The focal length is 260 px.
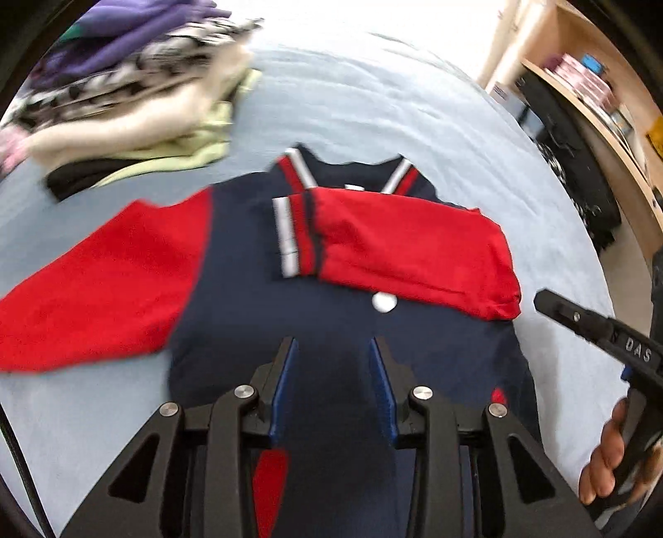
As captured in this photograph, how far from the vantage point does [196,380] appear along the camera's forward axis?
0.12m

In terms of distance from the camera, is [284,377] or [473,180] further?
[473,180]

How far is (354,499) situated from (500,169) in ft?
1.59

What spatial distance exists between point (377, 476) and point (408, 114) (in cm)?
44.8

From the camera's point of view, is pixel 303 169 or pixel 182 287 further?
pixel 303 169

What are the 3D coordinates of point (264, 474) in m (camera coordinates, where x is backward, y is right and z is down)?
(-0.103, -0.035, 0.103)

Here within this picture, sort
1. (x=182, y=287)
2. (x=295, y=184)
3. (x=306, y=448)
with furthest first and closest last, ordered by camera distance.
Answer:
1. (x=295, y=184)
2. (x=182, y=287)
3. (x=306, y=448)

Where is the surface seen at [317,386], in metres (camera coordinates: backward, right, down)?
(-0.133, -0.007, 0.058)

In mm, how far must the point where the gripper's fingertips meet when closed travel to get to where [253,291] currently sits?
56

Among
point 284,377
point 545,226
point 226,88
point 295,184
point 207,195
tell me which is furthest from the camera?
point 545,226

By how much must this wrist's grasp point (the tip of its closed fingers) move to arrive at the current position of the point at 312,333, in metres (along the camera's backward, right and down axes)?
(-0.015, -0.010, -0.004)

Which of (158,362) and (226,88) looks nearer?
(158,362)

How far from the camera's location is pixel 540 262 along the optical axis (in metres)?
0.26

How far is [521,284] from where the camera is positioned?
23.2 cm

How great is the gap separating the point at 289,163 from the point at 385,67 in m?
0.47

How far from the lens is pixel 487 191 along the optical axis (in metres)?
0.29

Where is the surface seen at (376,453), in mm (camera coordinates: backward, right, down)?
(-115, 25, 94)

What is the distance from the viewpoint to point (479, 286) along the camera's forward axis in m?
0.18

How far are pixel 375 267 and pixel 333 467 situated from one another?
0.12 meters

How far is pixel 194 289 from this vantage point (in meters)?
0.14

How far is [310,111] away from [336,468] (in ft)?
1.19

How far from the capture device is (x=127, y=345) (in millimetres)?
120

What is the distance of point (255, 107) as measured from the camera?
26.5 centimetres

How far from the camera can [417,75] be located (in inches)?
17.64

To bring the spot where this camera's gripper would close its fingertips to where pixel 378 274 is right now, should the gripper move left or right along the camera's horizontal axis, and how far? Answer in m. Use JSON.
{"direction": "right", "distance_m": 0.032}

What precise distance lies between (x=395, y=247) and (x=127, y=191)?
9.85 inches

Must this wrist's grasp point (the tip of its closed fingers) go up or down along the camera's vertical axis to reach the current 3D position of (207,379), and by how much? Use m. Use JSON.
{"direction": "down", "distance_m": 0.019}
